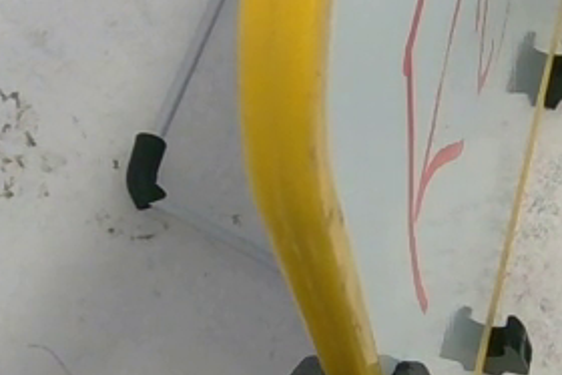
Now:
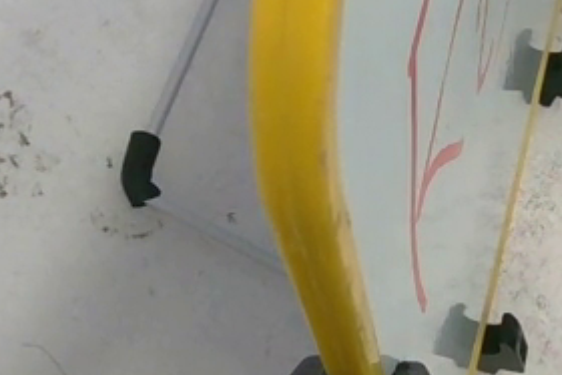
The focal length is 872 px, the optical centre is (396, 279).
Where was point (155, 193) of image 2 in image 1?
[160, 195]
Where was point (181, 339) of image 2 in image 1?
[186, 341]
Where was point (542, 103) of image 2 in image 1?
[547, 106]
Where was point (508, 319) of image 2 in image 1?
[513, 322]
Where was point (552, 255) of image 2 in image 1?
[556, 259]
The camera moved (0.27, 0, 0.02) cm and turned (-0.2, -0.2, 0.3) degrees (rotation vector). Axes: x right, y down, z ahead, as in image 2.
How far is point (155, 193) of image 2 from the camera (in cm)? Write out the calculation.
Same point in image 1: (160, 195)
Lens distortion: small
Corrected for the turn = (160, 195) rotated by (0.2, 0.2, -0.3) degrees = (163, 193)
Shift in x = 163 − 155 = 8 px, too small to triangulate
Depth by eye ≈ 30.3 cm
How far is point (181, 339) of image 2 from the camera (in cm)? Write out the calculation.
Same point in image 1: (186, 341)
Lens distortion: small
Corrected for the turn = (186, 341) rotated by (0.2, 0.2, -0.3) degrees = (190, 339)
Shift in x = 190 − 181 = 9 px, too small to triangulate
Depth by eye ≈ 29.9 cm
